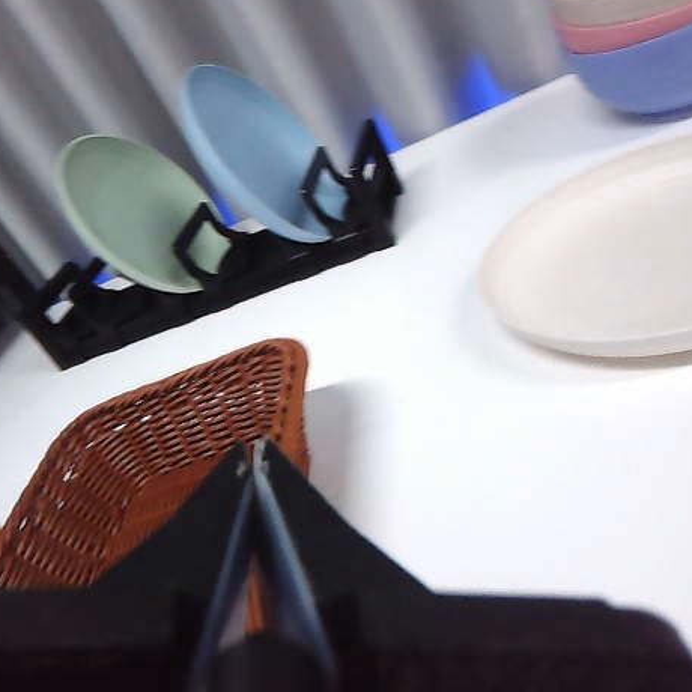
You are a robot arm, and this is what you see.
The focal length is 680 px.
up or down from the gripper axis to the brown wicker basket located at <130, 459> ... down
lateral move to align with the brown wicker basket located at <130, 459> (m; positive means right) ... -0.084
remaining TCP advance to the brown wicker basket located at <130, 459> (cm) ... 28.6
